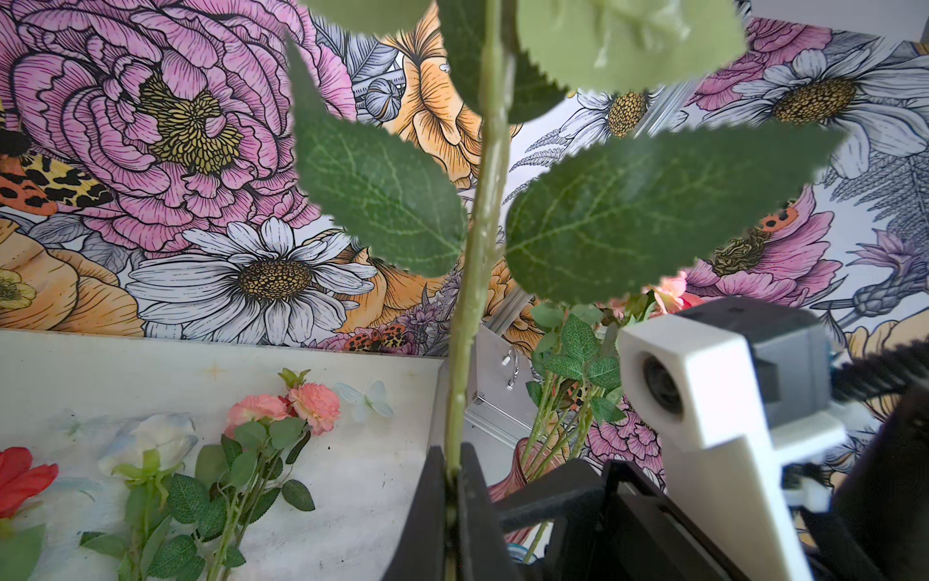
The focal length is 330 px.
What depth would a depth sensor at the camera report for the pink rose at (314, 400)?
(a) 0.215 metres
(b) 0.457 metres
(b) 0.457 metres
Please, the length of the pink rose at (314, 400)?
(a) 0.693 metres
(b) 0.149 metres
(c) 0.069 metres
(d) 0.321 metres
(c) 0.069 metres
